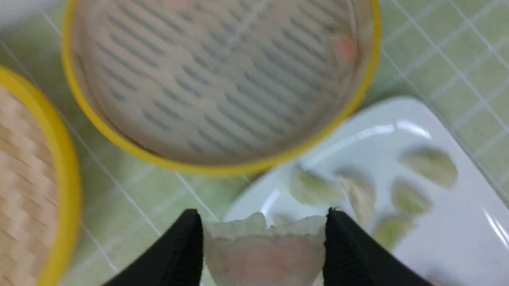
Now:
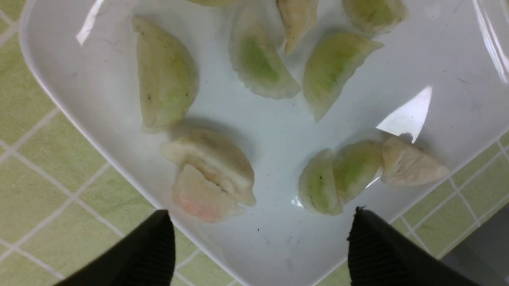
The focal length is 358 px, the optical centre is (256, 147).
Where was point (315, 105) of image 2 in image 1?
hidden
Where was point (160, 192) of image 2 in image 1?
out of view
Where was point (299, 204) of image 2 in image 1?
out of view
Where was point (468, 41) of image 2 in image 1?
[481, 217]
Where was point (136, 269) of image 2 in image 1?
on the gripper
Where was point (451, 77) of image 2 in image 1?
[473, 241]
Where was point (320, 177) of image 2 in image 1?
out of view
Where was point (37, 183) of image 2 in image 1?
out of view
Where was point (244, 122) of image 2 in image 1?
hidden
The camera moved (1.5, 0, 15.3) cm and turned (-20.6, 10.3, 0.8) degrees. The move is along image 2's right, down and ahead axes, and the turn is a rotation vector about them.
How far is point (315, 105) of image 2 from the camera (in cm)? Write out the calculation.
Same point in image 1: hidden, so can't triangulate
Depth by eye ≈ 21.0 cm
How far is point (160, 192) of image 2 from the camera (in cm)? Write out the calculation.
Same point in image 1: out of view, so can't triangulate
Depth by eye ≈ 20.2 cm
